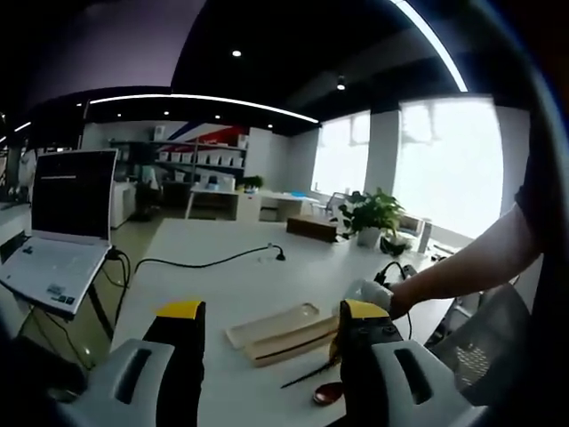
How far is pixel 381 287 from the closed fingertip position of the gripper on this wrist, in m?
0.157

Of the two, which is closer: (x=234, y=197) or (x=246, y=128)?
(x=234, y=197)

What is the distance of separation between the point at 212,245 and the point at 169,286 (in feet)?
1.148

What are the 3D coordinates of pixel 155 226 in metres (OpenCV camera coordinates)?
(-2.472, 0.204, 3.178)

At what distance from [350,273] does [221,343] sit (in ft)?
1.824

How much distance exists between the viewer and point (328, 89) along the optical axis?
2870 mm

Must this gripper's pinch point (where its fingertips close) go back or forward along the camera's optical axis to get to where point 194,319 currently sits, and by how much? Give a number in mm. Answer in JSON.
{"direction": "back", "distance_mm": 47}

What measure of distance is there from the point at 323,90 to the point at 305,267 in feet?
11.633

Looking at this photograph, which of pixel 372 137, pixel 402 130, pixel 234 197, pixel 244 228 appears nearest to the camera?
pixel 244 228

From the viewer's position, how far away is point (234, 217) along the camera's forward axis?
340.1 centimetres

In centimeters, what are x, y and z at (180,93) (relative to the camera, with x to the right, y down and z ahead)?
(-218.9, -271.0, 309.4)

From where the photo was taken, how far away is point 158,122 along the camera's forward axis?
462.0 cm

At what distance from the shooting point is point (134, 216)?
11.476 ft

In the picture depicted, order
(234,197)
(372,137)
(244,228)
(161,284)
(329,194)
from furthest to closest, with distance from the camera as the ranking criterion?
(329,194) > (234,197) > (372,137) > (244,228) > (161,284)

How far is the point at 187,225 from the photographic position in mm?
998

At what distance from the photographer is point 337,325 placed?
1.255ft

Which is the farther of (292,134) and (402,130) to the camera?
(292,134)

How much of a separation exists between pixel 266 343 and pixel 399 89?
11.560 feet

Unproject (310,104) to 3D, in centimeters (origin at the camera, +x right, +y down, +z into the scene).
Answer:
(73.7, -257.4, 375.4)

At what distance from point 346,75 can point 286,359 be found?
336.1 cm

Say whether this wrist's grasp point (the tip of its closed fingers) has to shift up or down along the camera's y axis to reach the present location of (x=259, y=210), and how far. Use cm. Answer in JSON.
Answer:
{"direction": "up", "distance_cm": 15.2}

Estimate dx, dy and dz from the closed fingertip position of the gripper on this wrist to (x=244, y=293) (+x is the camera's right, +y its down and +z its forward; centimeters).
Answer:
(-9.2, 16.5, 36.6)

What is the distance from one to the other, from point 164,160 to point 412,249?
5.984m

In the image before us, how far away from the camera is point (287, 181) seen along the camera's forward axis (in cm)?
612.4

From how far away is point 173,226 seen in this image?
93.4 centimetres

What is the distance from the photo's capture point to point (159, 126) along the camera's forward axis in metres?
4.577

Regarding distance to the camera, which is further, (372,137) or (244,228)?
(372,137)
